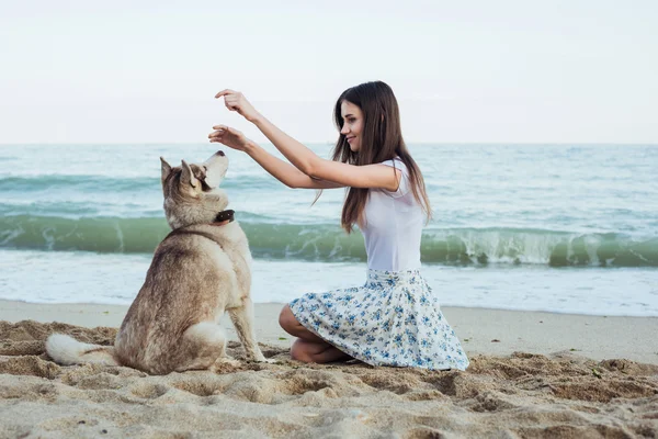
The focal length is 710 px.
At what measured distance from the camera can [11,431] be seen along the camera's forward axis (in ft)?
9.39

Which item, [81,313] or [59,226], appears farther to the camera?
[59,226]

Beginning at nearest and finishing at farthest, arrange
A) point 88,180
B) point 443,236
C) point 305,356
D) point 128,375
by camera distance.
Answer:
1. point 128,375
2. point 305,356
3. point 443,236
4. point 88,180

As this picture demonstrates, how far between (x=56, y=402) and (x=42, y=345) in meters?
1.72

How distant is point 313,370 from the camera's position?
4145 millimetres

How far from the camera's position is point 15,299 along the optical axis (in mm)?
7922

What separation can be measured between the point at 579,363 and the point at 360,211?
187 centimetres

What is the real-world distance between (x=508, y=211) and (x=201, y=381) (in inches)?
535

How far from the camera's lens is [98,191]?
19672 millimetres

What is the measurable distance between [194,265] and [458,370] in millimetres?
1717

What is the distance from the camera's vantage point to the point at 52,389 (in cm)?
360

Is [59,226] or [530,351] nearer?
[530,351]

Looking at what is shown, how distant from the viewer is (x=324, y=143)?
114ft

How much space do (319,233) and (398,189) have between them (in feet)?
30.9

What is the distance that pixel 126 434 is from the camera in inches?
114

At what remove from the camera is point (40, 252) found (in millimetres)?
12352

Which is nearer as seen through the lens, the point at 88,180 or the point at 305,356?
the point at 305,356

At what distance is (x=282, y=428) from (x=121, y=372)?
1.35 meters

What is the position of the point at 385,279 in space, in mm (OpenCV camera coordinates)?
(360, 381, 4496)

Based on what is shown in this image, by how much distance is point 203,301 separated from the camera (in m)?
4.09

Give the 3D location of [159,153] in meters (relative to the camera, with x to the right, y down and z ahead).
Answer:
(-7.12, -2.79, 29.61)

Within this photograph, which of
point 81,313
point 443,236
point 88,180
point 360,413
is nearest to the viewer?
point 360,413

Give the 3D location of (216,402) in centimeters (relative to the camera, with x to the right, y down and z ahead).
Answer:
(-55, 89, 345)
